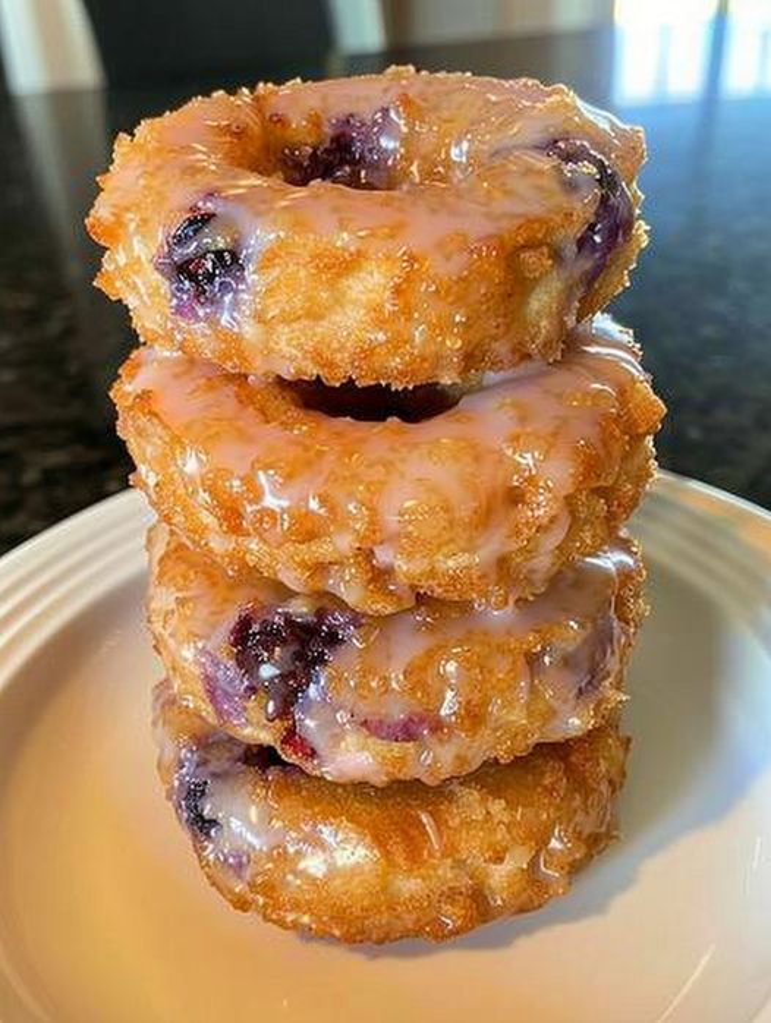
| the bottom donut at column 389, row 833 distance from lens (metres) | 0.32 |
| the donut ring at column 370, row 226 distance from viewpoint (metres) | 0.29 |
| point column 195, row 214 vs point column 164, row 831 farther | point column 164, row 831 |
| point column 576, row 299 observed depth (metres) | 0.30 |
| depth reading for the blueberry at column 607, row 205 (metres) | 0.30 |
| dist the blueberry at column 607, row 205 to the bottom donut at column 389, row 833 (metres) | 0.10 |
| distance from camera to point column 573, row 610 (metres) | 0.32 |
